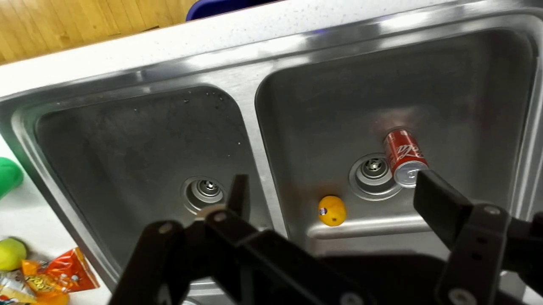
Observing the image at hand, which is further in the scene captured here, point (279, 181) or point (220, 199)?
point (220, 199)

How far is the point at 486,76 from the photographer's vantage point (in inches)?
18.92

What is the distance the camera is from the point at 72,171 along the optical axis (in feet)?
1.895

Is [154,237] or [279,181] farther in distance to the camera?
[279,181]

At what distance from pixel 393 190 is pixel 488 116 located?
226mm

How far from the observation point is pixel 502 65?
1.440 feet

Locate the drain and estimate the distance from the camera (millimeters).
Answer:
(369,177), 667 millimeters

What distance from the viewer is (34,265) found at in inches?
24.25

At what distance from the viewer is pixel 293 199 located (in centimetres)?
62.7

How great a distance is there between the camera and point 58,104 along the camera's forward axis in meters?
0.476

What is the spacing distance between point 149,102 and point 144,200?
24.7cm

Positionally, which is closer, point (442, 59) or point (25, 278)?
point (442, 59)

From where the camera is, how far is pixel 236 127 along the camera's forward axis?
1.970 feet

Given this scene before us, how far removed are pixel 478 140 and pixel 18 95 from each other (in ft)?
2.440

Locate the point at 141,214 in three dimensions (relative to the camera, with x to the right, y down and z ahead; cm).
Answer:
(-31.1, 15.3, 72.6)

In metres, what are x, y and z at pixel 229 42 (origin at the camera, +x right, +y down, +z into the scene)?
(-0.058, -0.137, 0.398)

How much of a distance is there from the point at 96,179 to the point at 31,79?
0.244m

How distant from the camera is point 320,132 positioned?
23.12 inches
